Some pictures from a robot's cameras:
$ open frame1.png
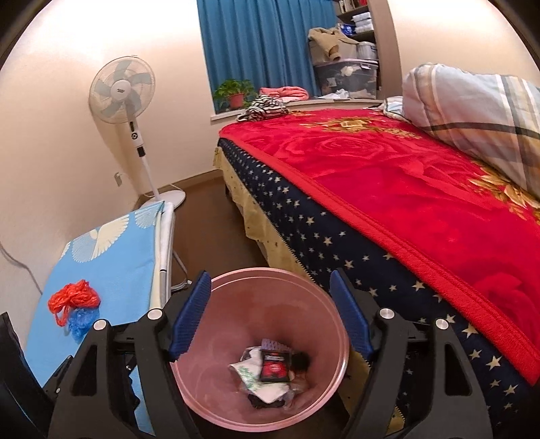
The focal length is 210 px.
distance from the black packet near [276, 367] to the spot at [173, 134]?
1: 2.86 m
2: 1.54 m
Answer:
2
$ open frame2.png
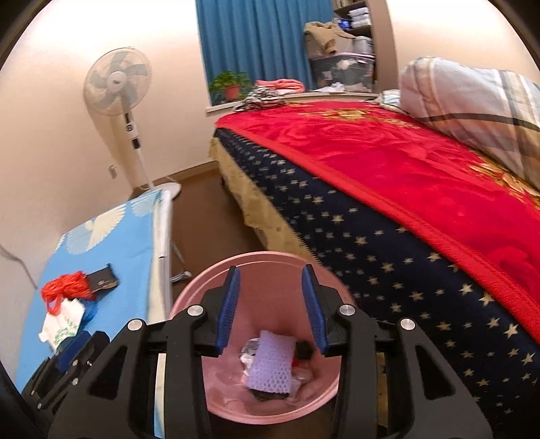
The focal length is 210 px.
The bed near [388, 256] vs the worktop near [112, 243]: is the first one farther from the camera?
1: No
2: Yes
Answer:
1
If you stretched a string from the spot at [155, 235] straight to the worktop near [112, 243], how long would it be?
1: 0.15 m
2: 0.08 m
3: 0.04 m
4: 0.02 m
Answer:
1
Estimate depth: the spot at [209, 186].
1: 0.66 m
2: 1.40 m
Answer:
2
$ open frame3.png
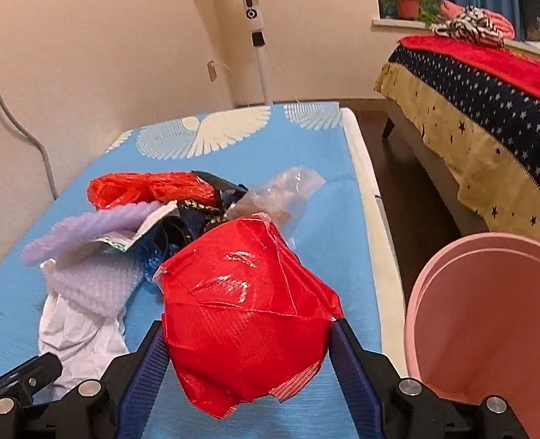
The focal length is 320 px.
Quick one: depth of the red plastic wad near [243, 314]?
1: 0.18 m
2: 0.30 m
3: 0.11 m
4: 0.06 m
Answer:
3
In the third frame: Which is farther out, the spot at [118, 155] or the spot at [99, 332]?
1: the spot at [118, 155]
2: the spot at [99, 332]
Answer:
1
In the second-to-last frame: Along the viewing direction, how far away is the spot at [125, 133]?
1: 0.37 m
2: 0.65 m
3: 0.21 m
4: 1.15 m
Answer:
4
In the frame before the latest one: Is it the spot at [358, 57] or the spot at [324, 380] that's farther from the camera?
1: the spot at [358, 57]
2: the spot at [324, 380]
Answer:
1
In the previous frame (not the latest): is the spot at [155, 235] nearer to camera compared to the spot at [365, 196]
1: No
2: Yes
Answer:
1
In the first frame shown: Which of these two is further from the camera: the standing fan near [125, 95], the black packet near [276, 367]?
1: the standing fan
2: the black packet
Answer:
1
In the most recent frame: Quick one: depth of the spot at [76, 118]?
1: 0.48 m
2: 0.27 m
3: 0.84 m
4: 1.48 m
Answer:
1
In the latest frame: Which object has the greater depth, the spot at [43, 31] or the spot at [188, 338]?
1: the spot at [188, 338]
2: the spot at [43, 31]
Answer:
2
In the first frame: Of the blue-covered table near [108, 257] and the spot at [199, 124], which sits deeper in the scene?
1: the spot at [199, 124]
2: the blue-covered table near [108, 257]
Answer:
1
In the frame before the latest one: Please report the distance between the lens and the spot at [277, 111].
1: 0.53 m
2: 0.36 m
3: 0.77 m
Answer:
3
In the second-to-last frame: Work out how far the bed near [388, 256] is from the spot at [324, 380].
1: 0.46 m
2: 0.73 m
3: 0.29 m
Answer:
3
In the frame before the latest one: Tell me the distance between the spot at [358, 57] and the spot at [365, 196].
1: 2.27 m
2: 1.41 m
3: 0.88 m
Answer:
1
